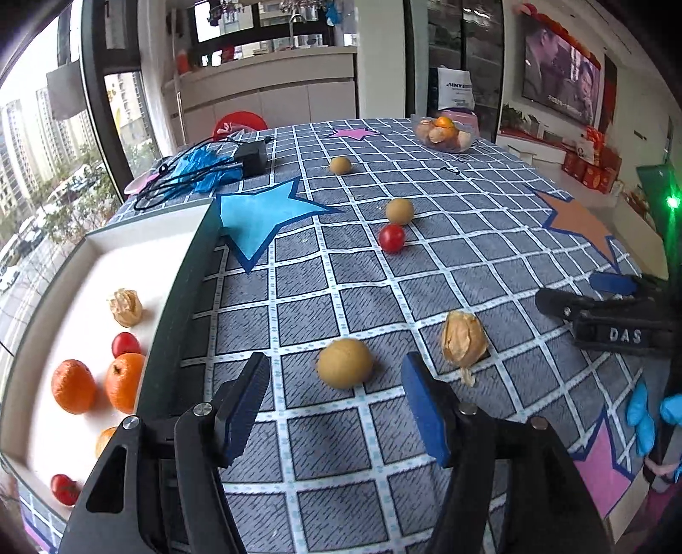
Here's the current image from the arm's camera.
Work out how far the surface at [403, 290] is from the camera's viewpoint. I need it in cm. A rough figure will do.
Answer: That's 17 cm.
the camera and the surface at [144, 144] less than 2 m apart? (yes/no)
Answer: yes
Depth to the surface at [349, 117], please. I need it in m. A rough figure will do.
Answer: Estimated at 1.37 m.
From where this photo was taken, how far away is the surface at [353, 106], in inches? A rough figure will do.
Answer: The camera is 52 in from the surface at [353, 106].
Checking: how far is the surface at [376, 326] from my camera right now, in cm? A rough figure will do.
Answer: Close to 16 cm.
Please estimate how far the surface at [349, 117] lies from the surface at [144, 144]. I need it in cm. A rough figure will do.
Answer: Looks like 136 cm.
